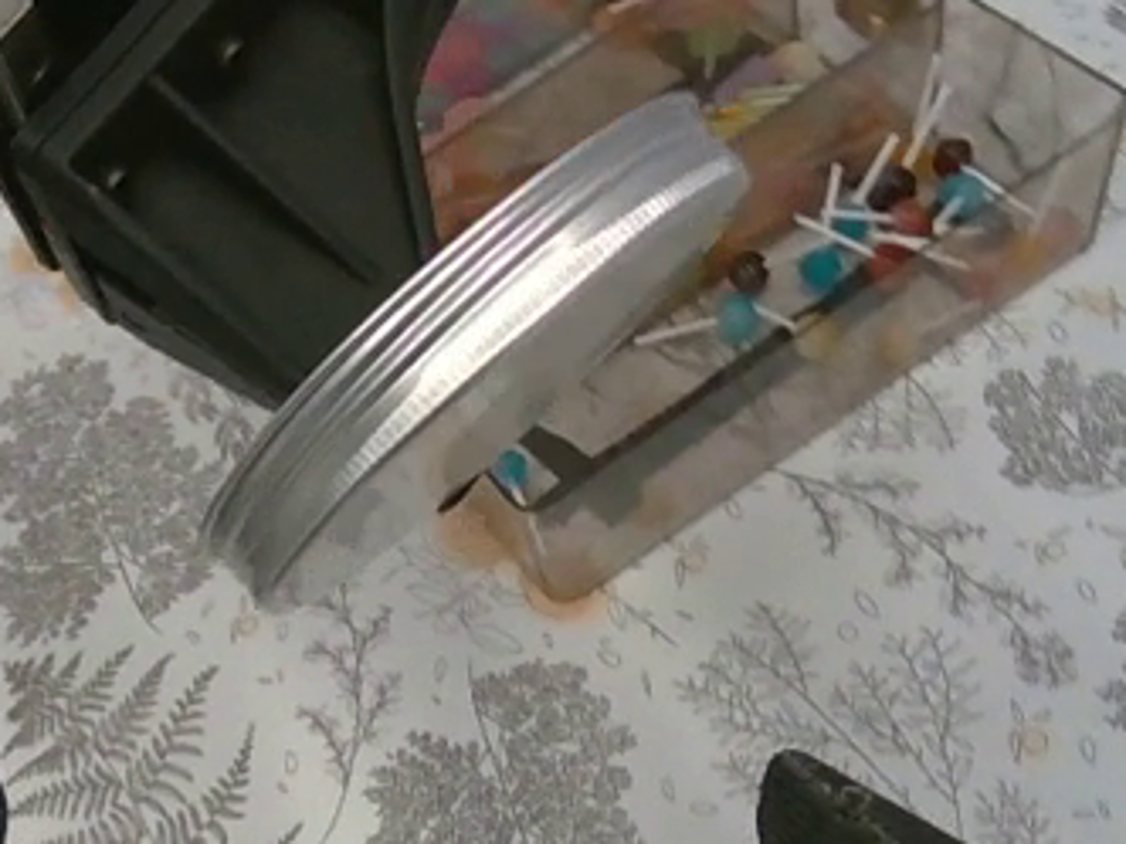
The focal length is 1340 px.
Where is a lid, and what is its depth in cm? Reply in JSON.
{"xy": [520, 306], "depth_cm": 13.7}
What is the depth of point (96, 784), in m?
0.469
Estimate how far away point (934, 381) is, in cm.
44.8
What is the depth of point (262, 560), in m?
0.155
